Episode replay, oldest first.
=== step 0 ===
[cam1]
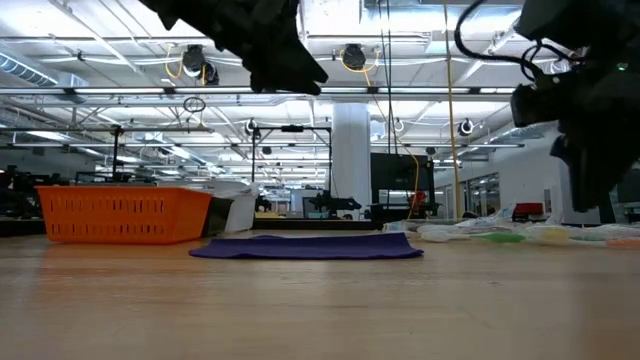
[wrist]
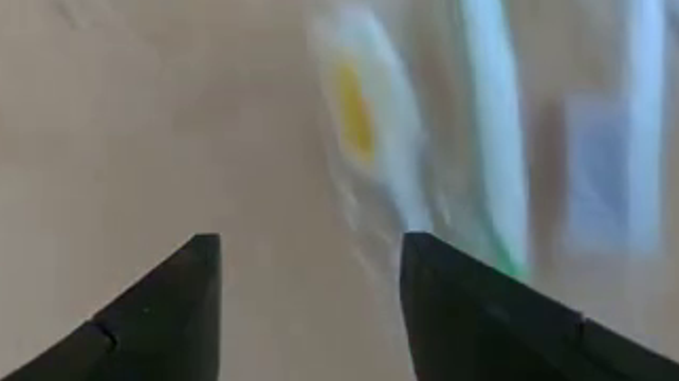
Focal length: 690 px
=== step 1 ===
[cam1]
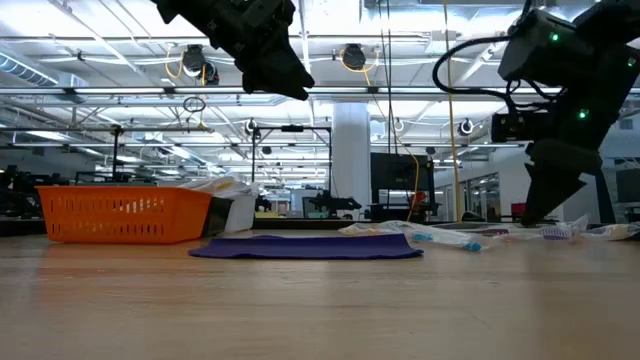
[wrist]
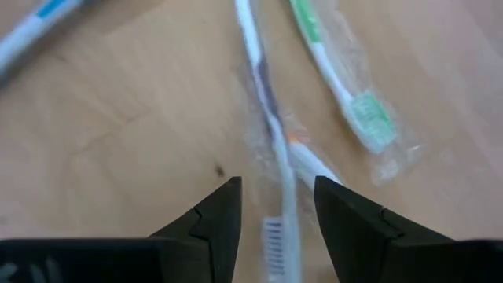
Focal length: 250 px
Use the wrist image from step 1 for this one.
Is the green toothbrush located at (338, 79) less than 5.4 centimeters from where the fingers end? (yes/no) no
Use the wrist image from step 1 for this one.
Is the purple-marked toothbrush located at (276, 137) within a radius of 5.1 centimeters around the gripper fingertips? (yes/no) yes
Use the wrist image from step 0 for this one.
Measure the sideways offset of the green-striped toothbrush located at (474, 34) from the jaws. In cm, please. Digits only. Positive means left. -3
